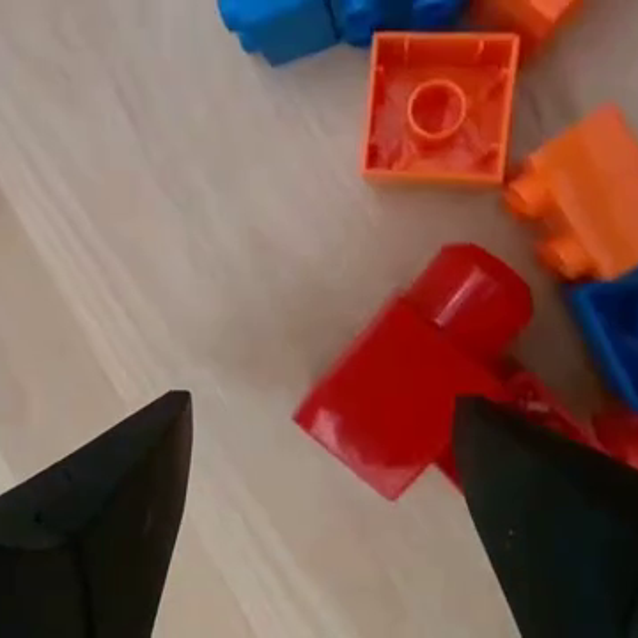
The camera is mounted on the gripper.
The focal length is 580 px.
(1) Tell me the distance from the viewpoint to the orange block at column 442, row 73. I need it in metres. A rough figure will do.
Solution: 0.14m.
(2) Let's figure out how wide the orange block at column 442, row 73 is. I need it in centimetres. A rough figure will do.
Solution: 3cm.
